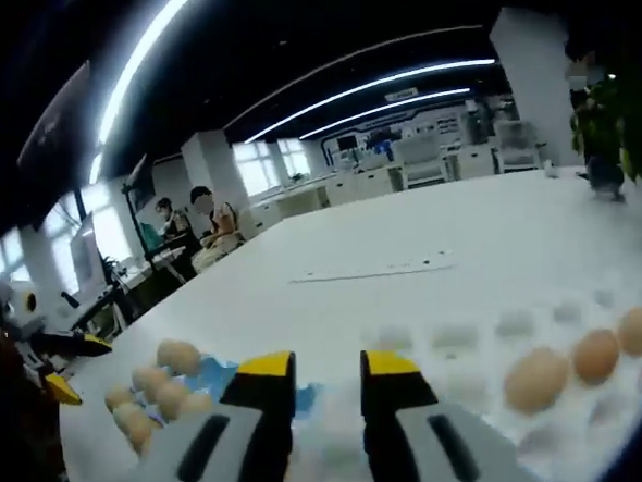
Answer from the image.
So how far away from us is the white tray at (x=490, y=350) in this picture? 13.3cm
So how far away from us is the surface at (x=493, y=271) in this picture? 22.1cm
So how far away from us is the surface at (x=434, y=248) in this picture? 33.4cm
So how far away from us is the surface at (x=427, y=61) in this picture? 305.8cm
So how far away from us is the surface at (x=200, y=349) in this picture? 27.6cm
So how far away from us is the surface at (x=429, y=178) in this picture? 207.9cm
